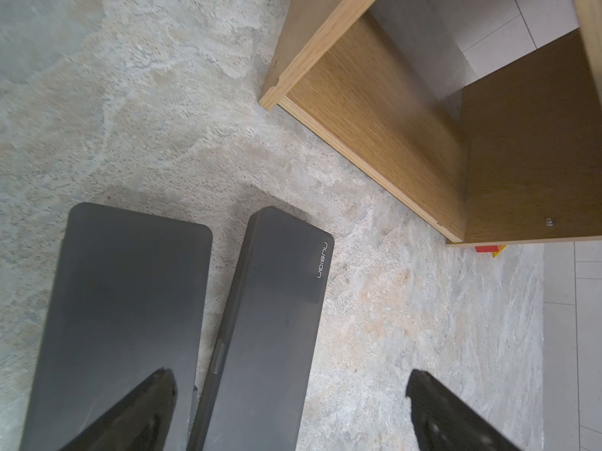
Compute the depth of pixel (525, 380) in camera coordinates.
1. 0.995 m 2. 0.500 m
2
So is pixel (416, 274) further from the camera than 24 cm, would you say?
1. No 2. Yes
2
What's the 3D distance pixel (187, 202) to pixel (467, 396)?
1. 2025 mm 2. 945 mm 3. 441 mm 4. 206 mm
3
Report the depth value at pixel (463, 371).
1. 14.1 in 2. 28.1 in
1
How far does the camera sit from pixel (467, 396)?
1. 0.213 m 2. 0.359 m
2
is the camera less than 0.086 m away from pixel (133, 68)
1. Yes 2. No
2
